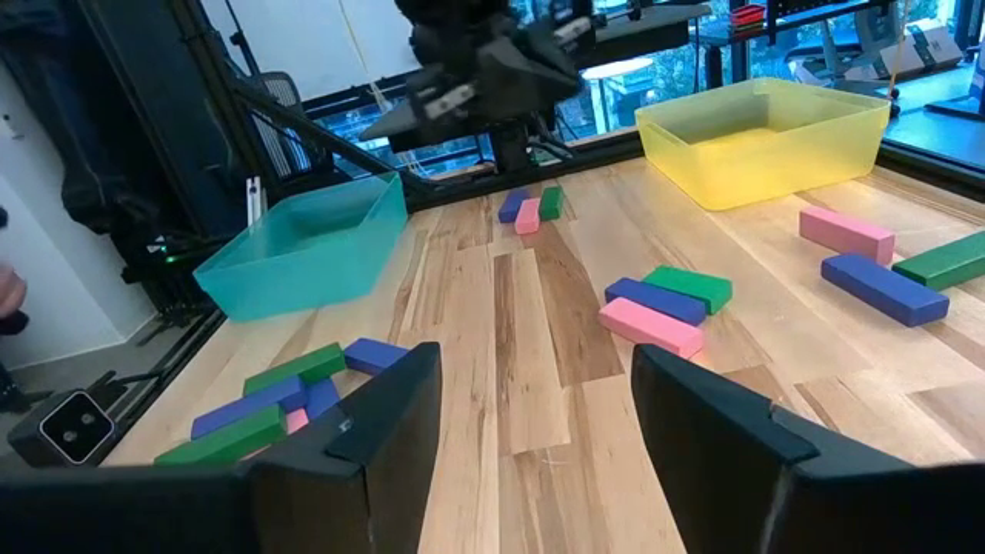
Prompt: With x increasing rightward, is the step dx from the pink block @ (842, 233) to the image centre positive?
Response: No

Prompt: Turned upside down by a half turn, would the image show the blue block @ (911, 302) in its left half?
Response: Yes

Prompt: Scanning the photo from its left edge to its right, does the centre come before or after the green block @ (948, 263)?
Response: Before

